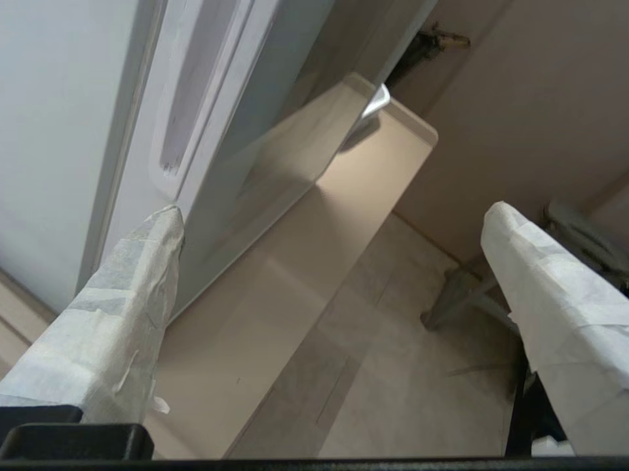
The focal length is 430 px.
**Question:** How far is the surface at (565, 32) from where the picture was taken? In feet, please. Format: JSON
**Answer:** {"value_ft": 5.5}

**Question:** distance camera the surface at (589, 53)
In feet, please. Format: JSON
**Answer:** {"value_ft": 5.6}

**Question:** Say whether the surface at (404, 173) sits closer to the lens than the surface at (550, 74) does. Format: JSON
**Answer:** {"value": true}

